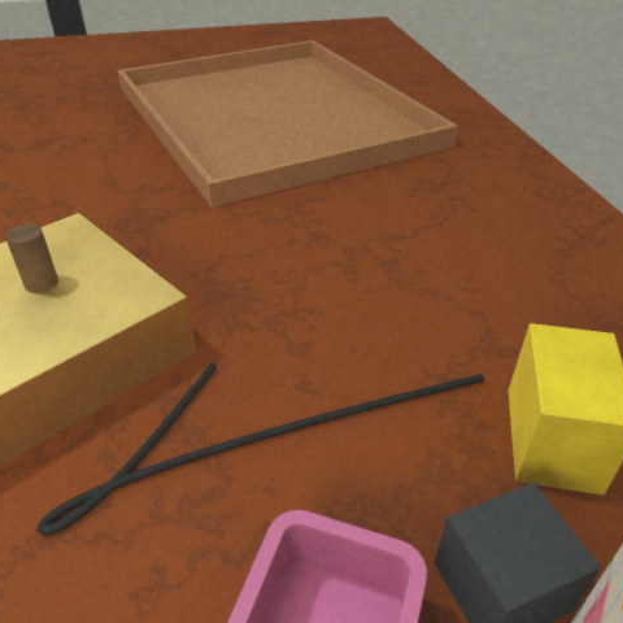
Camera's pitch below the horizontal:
40 degrees
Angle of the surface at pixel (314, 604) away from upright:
90 degrees
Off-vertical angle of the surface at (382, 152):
0 degrees
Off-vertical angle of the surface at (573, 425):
1 degree
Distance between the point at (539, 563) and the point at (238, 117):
18.2 inches
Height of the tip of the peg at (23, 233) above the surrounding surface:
1.2 inches
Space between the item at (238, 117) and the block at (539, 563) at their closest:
11.5 inches
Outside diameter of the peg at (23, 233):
0.6 inches
